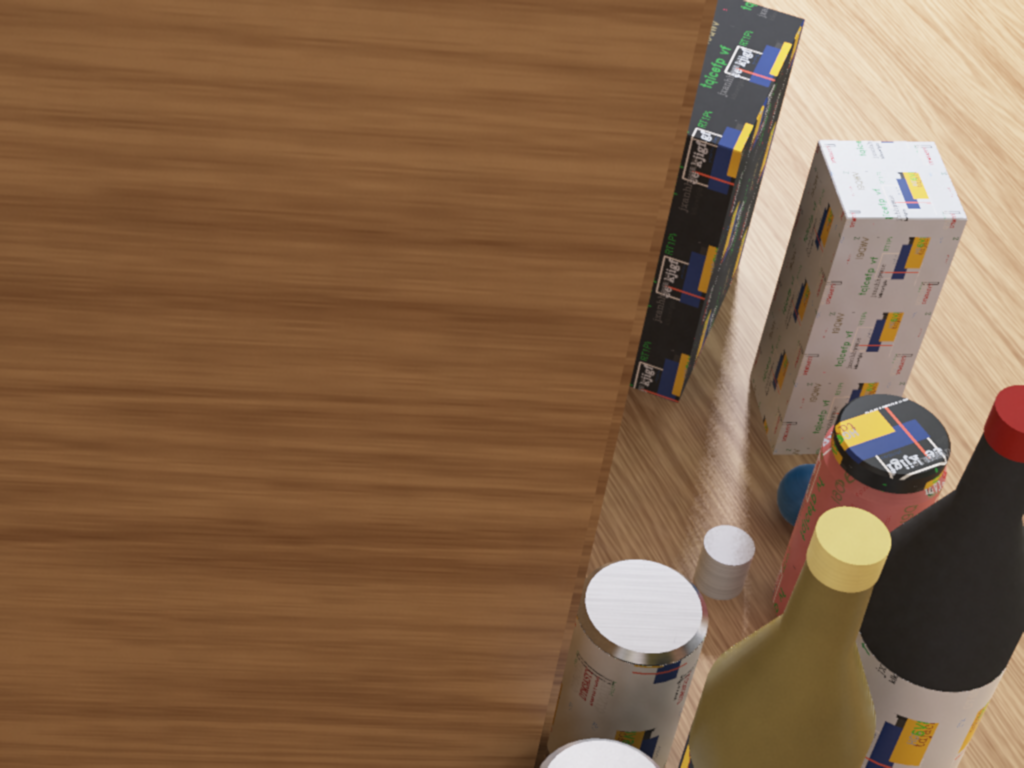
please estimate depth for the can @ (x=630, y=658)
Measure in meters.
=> 0.947 m.
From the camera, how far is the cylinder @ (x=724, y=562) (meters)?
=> 1.112 m.
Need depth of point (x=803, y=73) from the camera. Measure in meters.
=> 1.511 m.
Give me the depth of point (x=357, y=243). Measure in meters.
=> 0.690 m.
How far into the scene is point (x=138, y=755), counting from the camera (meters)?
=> 0.907 m.
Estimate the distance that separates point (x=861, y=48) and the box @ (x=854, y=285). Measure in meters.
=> 0.477 m.
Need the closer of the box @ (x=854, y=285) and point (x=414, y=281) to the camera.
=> Point (x=414, y=281).
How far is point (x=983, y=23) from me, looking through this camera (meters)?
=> 1.590 m.
